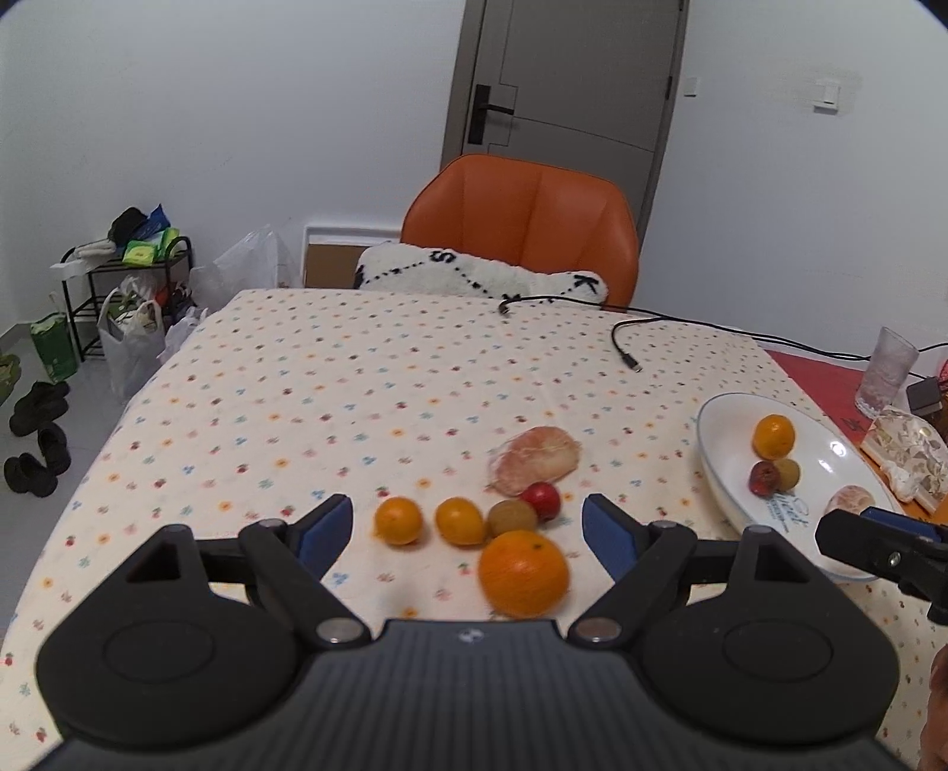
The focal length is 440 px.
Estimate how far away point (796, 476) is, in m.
0.274
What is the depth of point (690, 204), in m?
1.370
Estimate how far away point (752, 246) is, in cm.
108.5
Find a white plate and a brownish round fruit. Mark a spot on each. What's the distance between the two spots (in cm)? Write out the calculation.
White plate: pixel (828, 459), depth ≈ 30.2 cm
Brownish round fruit: pixel (508, 515), depth ≈ 22.2 cm
Offset across the image ≈ 30.5 cm
Depth offset = 30.2 − 22.2 = 8.0 cm
Distance = √(offset across the image² + depth offset²) = √(30.5² + 8.0²) = 31.5 cm
